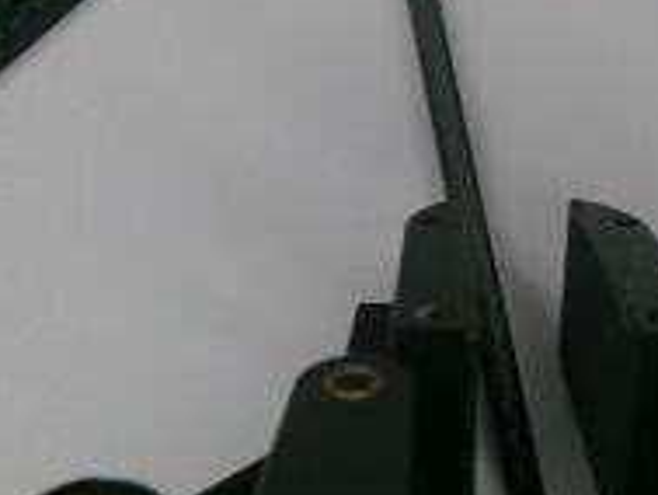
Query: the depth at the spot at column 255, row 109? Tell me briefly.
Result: About 137 millimetres.
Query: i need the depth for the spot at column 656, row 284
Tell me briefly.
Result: The spot at column 656, row 284 sits about 72 millimetres away.
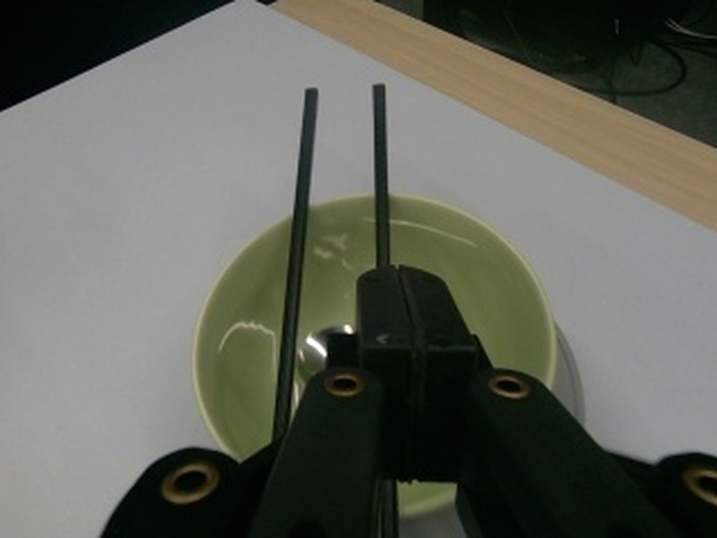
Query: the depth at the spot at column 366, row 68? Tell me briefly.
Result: About 379 millimetres.
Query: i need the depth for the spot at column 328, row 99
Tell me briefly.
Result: The spot at column 328, row 99 sits about 359 millimetres away.
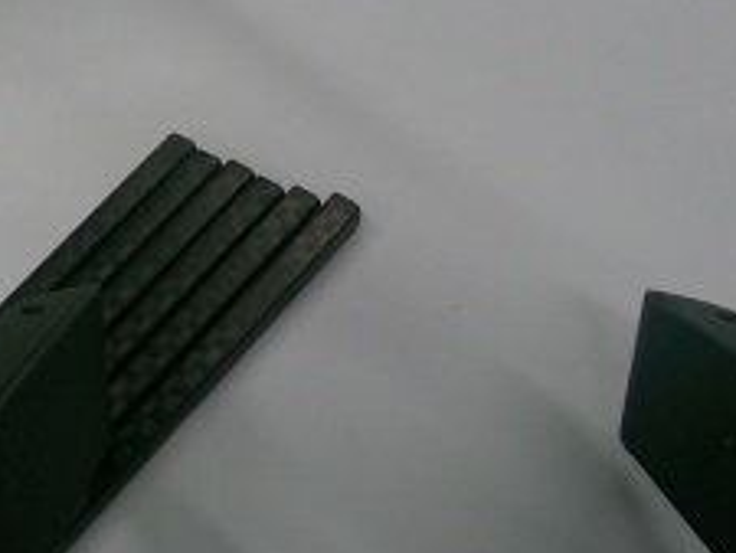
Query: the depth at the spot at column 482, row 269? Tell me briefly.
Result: About 128 millimetres.
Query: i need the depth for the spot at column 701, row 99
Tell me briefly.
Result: The spot at column 701, row 99 sits about 149 millimetres away.
